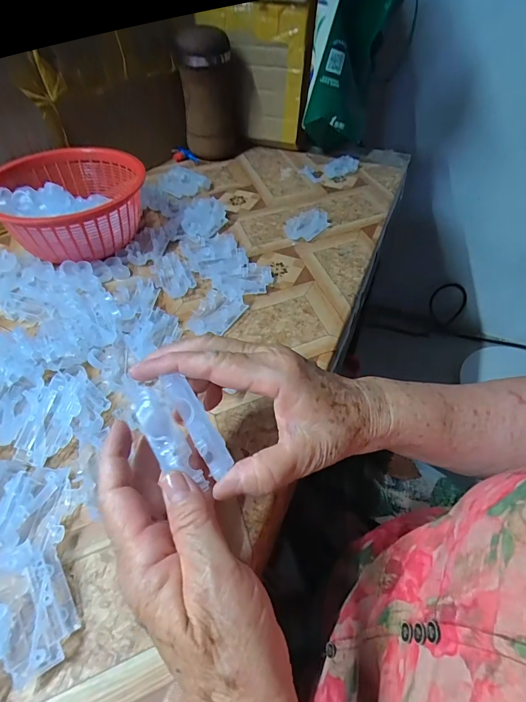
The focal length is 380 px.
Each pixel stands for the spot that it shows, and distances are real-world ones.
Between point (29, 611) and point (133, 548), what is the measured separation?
0.112 metres

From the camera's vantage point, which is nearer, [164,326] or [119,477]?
[119,477]

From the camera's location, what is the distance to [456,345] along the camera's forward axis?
1.549 m

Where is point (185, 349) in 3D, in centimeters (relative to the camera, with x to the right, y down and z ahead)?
(-4.8, -0.1, 24.0)

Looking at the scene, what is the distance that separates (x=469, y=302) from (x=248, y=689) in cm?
159.6

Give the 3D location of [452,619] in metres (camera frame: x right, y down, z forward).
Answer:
(0.109, 0.154, 0.220)

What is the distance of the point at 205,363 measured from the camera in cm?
22.6

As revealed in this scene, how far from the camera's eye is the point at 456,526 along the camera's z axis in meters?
0.266

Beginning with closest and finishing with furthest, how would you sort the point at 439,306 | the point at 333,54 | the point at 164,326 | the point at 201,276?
the point at 164,326 < the point at 201,276 < the point at 333,54 < the point at 439,306

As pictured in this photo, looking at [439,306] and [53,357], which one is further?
[439,306]

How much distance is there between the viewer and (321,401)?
0.754 feet

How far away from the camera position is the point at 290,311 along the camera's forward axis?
0.426m

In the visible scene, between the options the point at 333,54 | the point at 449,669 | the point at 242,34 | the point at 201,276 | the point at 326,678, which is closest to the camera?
the point at 449,669

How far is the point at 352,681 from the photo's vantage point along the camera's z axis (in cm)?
30.0

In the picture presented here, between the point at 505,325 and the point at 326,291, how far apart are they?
135.9 cm

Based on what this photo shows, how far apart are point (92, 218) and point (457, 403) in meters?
0.407

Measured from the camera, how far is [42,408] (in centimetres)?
31.9

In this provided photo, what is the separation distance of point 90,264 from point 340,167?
48.9cm

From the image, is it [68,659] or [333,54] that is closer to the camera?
[68,659]

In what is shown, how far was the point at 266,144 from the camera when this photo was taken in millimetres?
791

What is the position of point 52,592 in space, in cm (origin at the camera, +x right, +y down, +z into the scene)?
(-12.8, 14.7, 23.5)

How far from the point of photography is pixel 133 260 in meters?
0.480

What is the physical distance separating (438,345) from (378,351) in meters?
0.246
